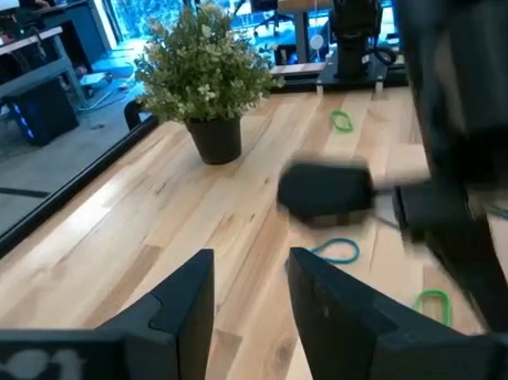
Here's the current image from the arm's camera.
Compute the displacement from the fingertips to the potted plant near x=203, y=73 in the end-effector frame. (in cm) Answer in a sentence.
=> Move 3.5 cm to the left, 5.5 cm up and 37.8 cm forward.
